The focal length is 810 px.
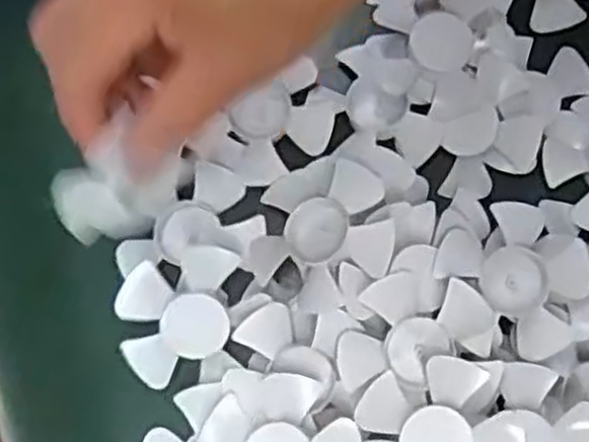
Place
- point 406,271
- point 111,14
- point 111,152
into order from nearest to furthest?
point 111,14, point 111,152, point 406,271

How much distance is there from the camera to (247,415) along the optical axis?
1.209 ft

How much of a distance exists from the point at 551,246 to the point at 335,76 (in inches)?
5.70

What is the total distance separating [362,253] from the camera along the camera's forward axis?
371 mm

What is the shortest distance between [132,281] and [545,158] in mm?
211

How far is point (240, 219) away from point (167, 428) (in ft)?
0.35

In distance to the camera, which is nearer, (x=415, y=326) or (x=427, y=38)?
(x=415, y=326)

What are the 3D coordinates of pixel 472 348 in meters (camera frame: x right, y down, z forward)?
(0.082, 0.058, 0.363)

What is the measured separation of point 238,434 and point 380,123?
0.16m

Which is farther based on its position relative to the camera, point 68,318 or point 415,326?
point 68,318

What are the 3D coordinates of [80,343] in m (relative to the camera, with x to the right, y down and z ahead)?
(-0.103, 0.059, 0.405)

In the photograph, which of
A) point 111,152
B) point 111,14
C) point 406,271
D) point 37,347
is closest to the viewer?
point 111,14

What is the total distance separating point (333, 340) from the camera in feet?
1.23

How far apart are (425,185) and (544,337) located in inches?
3.82

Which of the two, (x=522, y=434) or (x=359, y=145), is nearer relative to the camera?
(x=522, y=434)

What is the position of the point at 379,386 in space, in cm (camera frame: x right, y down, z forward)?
(3.8, 7.3, 35.4)

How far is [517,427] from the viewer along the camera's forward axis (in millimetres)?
343

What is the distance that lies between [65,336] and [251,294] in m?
0.10

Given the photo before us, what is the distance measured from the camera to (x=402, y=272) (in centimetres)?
36.8

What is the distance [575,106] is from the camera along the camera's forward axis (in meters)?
0.40

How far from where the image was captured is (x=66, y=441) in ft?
1.29

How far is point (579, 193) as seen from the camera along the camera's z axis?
0.40m

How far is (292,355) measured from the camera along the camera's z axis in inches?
14.82
